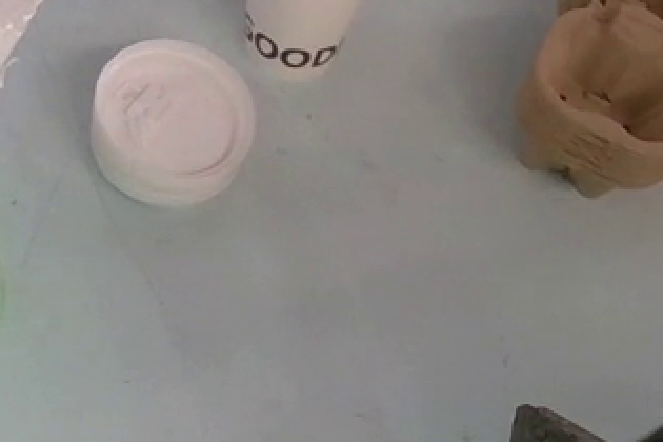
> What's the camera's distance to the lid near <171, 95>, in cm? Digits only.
52.6
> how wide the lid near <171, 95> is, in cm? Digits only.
9.2
